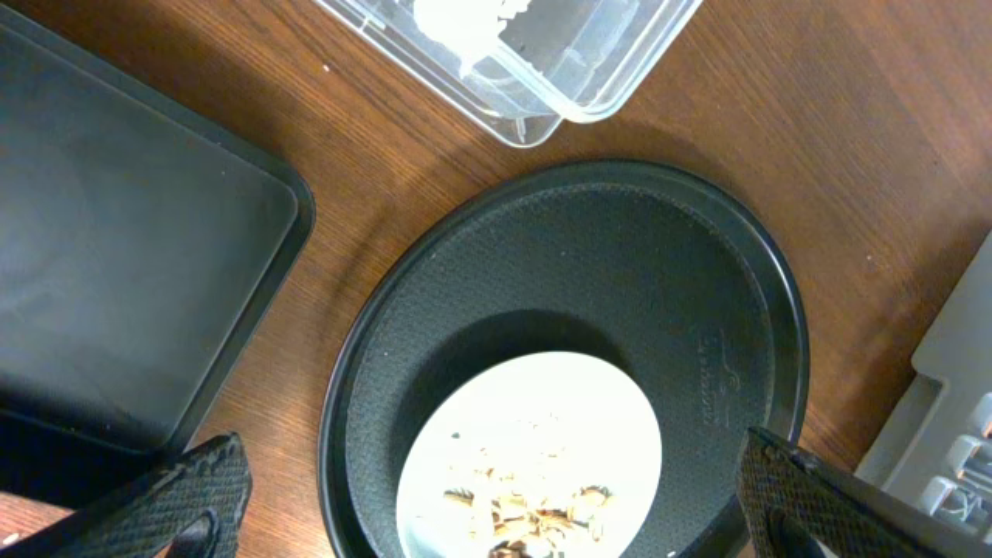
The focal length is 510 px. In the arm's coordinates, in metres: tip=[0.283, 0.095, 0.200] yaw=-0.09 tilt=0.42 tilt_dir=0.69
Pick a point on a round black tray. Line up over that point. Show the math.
Round black tray: at (608, 262)
Where the gripper would land: (385, 281)
Error right in the image ≈ 0.147 m
Error up in the image ≈ 0.006 m
Image right, in the arm's axes = (cos(yaw), sin(yaw)) = (cos(-0.09), sin(-0.09)) = (0.996, -0.090)
Image up, in the arm's axes = (-sin(yaw), cos(yaw)) = (0.090, 0.996)
Move = error right × image right + error up × image up = 0.147 × (0.996, -0.090) + 0.006 × (0.090, 0.996) = (0.147, -0.007) m
Target = tip + move = (0.283, 0.095) + (0.147, -0.007) = (0.430, 0.088) m
Distance to move = √(0.147² + (-0.007)²) = 0.147 m
Lined up before moving (within 0.02 m)? 0.147 ≥ 0.02, so no
